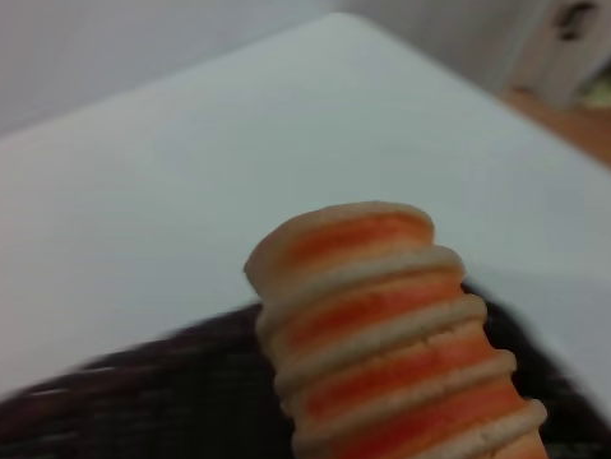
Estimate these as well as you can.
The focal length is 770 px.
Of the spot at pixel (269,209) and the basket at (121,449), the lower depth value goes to the basket at (121,449).
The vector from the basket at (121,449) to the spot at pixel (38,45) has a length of 26.6 cm.
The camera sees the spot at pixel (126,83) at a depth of 56.6 cm.
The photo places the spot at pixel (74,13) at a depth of 48.5 cm.
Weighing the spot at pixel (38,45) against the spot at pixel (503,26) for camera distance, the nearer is the spot at pixel (38,45).
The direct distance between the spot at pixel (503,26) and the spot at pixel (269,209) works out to 68.5 cm.
